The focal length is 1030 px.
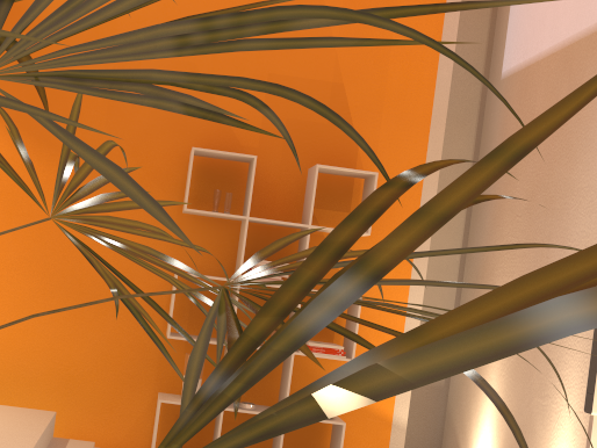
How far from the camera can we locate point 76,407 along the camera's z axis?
21.8ft

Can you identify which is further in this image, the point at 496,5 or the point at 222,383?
the point at 496,5

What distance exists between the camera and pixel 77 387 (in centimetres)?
663

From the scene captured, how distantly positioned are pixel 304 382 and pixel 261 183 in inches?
53.1

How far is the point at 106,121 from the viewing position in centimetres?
672

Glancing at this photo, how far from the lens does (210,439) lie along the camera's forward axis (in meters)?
6.75

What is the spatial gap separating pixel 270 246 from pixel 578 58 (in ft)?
14.4

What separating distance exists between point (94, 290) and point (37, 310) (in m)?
0.39

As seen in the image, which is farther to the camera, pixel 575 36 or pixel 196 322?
pixel 196 322

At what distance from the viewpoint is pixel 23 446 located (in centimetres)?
485

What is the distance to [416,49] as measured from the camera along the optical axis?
23.0 ft

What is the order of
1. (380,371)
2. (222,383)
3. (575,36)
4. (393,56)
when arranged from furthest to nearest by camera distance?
(393,56)
(575,36)
(222,383)
(380,371)

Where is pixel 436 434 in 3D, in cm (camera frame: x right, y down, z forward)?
(98, 151, 747)

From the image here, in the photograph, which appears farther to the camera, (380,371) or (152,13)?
(152,13)

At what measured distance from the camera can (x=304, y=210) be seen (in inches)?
266

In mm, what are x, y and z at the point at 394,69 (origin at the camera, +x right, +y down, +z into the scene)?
(634, -1035, 6998)

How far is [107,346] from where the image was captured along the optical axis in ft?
21.9

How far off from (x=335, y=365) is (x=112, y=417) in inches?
59.6

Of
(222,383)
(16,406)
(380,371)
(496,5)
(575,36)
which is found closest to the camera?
(380,371)

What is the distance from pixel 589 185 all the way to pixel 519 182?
1.04m

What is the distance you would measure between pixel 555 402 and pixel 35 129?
3622 mm

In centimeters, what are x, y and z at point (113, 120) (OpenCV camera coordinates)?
(-122, -69, 672)

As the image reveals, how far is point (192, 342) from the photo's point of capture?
227cm
